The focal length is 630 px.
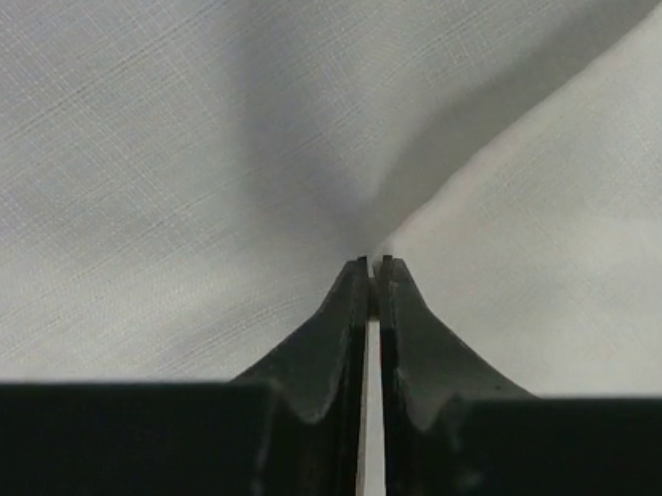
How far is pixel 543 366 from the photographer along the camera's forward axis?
0.673 feet

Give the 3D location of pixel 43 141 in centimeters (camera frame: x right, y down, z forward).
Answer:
(-6.9, -2.6, 15.4)

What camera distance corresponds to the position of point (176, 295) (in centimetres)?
17.8

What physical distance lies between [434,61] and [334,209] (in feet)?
0.155

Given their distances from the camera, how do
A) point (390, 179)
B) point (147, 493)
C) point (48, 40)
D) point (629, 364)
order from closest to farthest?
point (147, 493) → point (48, 40) → point (390, 179) → point (629, 364)

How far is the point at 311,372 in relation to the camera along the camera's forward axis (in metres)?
0.085

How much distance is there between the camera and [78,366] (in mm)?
187

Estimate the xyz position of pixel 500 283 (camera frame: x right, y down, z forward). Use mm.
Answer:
(51, 11, 187)

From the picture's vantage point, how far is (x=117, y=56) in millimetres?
145

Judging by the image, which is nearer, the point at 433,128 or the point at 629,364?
the point at 433,128

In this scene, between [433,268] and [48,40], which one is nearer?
[48,40]

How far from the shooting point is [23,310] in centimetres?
17.6

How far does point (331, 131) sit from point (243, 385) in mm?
129

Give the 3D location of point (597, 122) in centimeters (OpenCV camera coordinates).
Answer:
(7.3, -3.4, 16.4)

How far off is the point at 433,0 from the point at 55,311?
0.424ft

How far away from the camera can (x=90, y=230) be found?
0.166 m

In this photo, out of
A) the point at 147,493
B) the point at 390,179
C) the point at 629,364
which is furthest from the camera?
the point at 629,364

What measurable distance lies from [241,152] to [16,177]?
55 millimetres

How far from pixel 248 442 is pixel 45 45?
13.6 centimetres

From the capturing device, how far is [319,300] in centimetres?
18.4

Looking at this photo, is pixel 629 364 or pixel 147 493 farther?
pixel 629 364

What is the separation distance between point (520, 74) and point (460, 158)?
27 millimetres

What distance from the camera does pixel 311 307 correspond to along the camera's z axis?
0.185 meters
